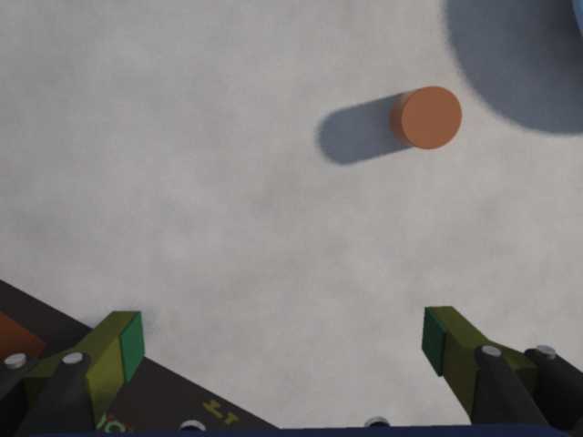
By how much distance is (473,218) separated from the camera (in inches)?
8.39

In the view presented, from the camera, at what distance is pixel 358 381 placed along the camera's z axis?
0.781ft

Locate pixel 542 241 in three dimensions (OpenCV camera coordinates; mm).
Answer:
(137, 13, 217)

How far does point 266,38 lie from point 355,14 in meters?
0.044

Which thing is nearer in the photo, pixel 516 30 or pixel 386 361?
pixel 516 30

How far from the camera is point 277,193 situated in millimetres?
209

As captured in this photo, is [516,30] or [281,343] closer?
[516,30]

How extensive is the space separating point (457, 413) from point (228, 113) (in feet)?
0.732

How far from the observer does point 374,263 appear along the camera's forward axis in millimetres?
219

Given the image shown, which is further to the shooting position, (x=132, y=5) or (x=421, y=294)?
(x=421, y=294)

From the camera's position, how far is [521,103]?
198 mm

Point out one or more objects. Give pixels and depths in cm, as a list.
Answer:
- cylinder (425, 117): 17.9 cm

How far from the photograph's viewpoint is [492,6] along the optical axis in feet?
0.615

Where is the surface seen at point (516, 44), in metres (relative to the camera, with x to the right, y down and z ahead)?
(0.109, -0.084, 0.191)

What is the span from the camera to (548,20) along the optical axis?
189mm

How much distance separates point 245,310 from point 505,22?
198 millimetres

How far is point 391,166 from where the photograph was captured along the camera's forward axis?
0.675ft

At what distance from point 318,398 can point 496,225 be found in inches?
5.66
